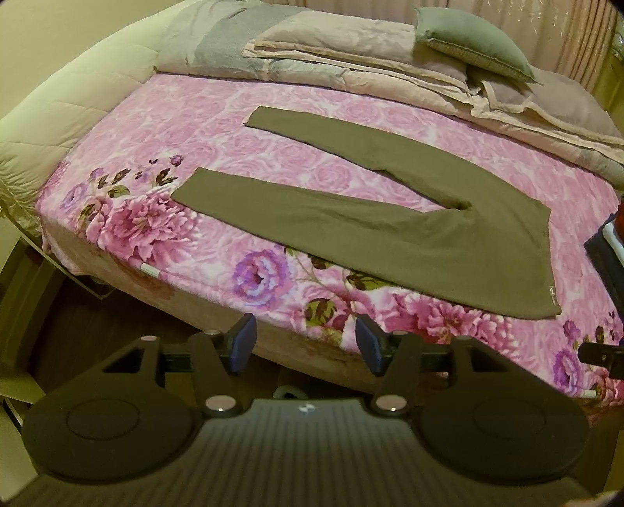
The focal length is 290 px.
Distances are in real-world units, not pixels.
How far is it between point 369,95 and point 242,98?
1.318ft

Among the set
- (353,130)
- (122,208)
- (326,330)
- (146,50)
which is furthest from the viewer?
(146,50)

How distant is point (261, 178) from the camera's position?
2.051 feet

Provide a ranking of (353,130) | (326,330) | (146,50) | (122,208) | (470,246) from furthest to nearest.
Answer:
(146,50), (353,130), (122,208), (470,246), (326,330)

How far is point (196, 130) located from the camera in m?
0.746

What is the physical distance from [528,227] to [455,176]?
217mm

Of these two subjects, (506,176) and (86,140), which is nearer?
(506,176)

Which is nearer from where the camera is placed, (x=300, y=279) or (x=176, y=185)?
(x=300, y=279)

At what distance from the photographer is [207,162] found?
66.2 centimetres

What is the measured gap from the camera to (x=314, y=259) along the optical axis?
0.513m

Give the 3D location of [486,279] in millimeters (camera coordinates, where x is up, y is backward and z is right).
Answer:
(-53, -470, 337)

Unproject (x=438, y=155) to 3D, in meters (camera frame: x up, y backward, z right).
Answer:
(0.243, -0.660, 0.335)

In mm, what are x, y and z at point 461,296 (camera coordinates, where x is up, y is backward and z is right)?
(-80, -456, 272)

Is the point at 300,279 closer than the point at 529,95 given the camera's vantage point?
Yes

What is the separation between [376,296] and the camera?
0.471m

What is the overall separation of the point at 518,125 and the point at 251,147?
31.43 inches

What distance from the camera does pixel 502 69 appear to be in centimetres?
60.7

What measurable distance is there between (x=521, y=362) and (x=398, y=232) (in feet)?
1.121

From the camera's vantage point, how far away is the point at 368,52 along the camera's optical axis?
72.9 cm

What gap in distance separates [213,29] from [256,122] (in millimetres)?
577

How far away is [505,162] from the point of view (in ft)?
2.167

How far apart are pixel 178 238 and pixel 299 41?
723 mm

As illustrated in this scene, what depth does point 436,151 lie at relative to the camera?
26.29 inches
